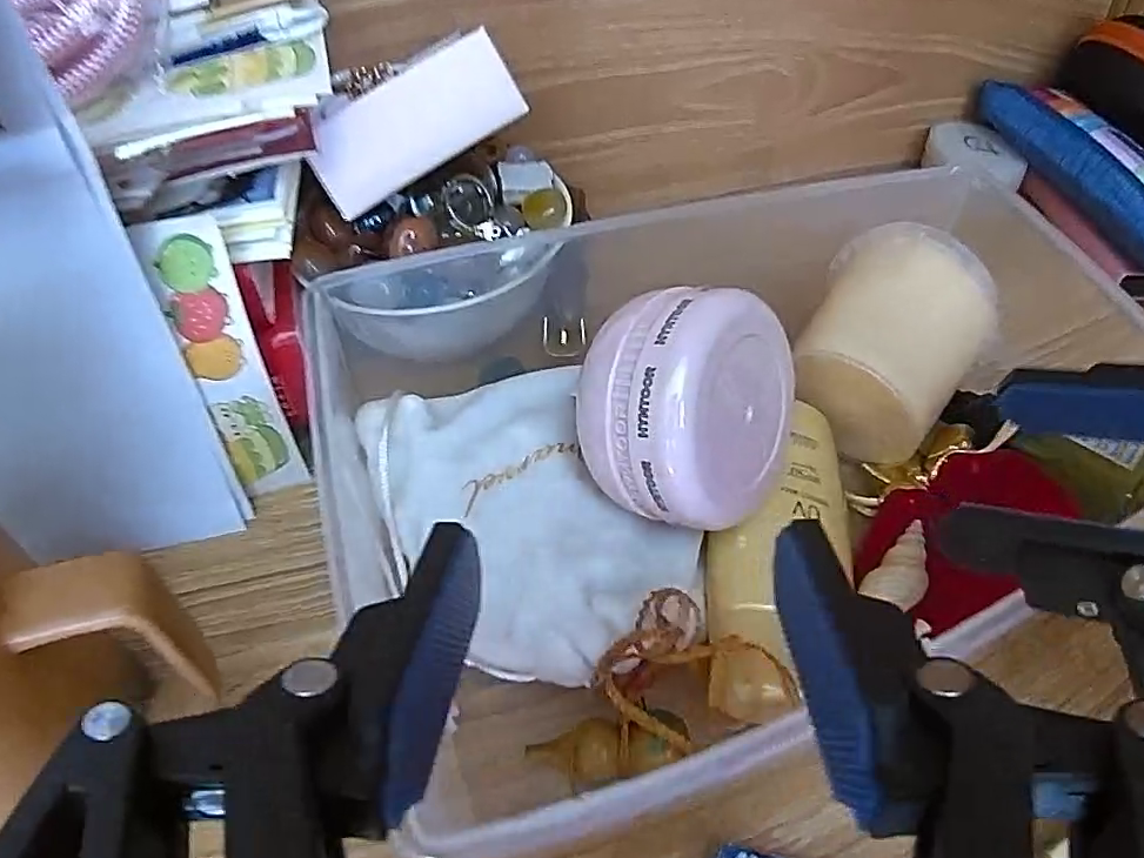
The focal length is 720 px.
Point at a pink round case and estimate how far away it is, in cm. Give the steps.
Pixel: (690, 409)
Opposite edges: (679, 527), (690, 286)
Apparent size = sqrt((690 - 679)^2 + (527 - 286)^2) = 241 px
True size ≈ 5.8 cm
Depth = focal length * true size / apparent size = 720 * 5.8 / 241 = 17.3 cm
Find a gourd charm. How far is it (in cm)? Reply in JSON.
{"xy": [627, 738], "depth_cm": 16.3}
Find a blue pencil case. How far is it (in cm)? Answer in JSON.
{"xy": [1125, 198], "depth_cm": 31.1}
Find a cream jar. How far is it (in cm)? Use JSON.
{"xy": [896, 327], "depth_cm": 21.7}
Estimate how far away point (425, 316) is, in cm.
22.4
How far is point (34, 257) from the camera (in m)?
0.13
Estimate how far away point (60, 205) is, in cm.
12.7
